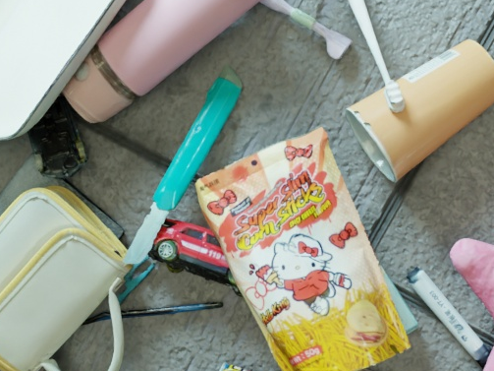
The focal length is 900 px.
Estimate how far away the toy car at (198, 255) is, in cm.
83.0
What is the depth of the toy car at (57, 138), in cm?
85.1
